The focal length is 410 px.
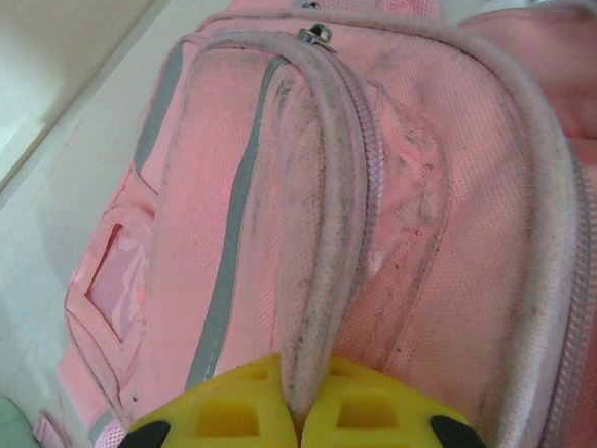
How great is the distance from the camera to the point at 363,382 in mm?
75

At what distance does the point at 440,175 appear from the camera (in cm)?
9.3

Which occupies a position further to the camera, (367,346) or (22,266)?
(22,266)

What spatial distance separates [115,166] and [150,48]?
0.437 ft

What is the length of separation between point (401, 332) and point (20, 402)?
0.468m

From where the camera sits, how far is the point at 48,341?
0.408m

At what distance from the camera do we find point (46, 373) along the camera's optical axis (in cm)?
40.2

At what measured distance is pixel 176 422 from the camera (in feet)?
0.207

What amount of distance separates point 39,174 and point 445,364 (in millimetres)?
502

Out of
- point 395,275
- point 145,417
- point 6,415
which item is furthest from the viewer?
point 6,415

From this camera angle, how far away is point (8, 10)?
369 millimetres

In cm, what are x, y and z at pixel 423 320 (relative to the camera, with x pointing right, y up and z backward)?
(2.8, -2.1, -9.0)

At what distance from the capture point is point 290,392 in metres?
0.071

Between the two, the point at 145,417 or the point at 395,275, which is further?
the point at 395,275

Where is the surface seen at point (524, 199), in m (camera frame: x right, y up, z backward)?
(0.047, 0.005, -0.084)

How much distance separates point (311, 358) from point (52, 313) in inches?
17.00

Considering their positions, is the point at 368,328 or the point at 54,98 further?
the point at 54,98

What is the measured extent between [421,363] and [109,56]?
1.626 feet

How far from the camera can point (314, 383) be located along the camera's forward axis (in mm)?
75

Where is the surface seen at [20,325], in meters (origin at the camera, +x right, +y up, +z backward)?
(-0.298, -0.109, -0.425)

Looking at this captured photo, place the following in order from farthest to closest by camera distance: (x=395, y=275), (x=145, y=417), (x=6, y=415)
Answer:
(x=6, y=415), (x=395, y=275), (x=145, y=417)

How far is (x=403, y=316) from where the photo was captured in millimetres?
92

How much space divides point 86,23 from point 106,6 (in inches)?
1.07
